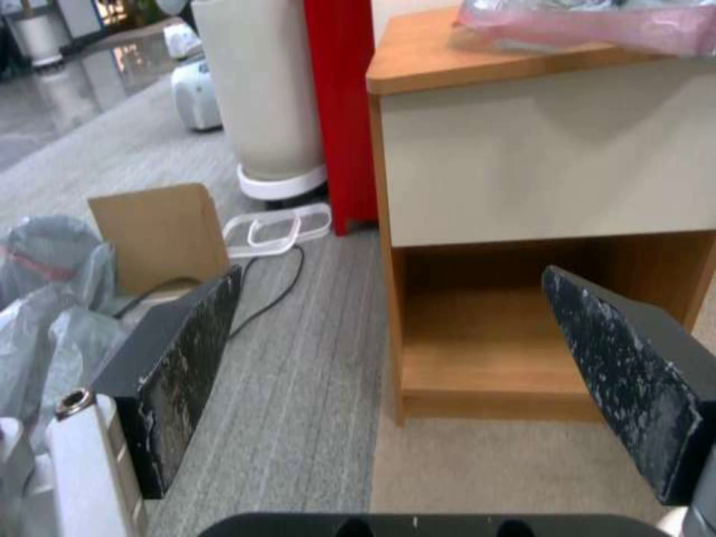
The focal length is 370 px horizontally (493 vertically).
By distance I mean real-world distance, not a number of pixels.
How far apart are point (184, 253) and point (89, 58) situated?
203.39 inches

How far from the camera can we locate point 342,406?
0.667 metres

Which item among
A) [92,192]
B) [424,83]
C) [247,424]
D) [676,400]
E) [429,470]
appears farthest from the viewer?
[92,192]

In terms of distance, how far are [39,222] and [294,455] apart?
0.745m

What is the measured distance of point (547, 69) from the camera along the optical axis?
1.095ft

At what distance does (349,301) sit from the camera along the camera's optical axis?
85.8cm

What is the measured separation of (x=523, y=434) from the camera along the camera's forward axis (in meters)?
0.583

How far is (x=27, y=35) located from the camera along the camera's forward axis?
4163 mm

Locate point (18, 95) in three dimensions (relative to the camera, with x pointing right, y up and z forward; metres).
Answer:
(-3.473, 1.332, 3.704)

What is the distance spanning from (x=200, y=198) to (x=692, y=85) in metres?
0.861

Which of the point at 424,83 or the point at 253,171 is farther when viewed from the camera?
the point at 253,171

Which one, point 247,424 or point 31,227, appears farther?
point 31,227

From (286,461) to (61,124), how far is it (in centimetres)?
303.3

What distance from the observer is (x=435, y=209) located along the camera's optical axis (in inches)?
17.01

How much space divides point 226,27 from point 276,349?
631mm

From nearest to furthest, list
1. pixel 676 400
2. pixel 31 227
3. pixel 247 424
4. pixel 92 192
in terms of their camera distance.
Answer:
pixel 676 400
pixel 247 424
pixel 31 227
pixel 92 192

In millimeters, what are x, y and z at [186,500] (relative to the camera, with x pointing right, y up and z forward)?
(-275, -278, 583)

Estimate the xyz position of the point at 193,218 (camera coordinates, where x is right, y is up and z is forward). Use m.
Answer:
(-0.397, 0.093, 0.880)

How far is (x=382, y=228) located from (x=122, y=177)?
1.696 meters

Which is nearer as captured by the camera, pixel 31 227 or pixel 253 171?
pixel 31 227

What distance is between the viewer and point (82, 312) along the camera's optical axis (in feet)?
2.253

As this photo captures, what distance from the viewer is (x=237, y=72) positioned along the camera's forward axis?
3.202ft

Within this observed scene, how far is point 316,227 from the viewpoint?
1.093 metres
